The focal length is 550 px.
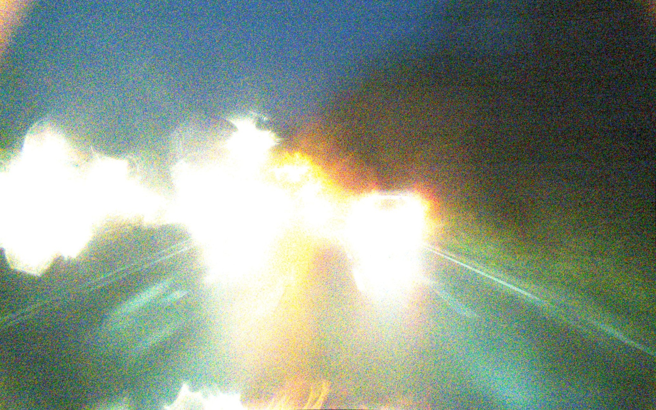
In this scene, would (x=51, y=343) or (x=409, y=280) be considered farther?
(x=409, y=280)

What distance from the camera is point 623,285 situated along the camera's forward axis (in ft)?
32.3

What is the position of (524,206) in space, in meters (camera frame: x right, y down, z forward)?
(8.33, 0.21, 24.05)

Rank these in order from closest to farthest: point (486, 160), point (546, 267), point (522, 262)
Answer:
point (546, 267) < point (522, 262) < point (486, 160)

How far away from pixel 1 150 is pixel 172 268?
53.9 feet

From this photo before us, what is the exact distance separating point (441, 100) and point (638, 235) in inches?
1028

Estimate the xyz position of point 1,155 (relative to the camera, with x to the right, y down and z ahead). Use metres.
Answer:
(-15.28, -2.04, 25.38)

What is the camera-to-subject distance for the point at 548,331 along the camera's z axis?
7014 millimetres

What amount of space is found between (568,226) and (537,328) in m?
11.9

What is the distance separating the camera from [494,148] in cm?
3341

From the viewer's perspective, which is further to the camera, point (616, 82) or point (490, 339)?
point (616, 82)

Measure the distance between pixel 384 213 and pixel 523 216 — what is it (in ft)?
29.9

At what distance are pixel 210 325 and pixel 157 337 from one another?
0.69 m

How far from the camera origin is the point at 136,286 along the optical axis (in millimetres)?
10317

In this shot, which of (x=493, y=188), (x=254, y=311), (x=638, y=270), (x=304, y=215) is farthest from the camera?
(x=304, y=215)

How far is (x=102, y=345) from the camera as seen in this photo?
6.23 m

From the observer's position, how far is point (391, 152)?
16230mm

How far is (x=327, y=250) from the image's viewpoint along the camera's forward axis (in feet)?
53.3

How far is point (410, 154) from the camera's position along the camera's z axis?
53.3ft

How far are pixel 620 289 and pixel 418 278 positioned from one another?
6.97m

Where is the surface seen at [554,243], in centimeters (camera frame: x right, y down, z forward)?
(610, 109, 1521)

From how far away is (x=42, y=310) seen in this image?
8.21 metres

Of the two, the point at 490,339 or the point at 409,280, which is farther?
the point at 409,280
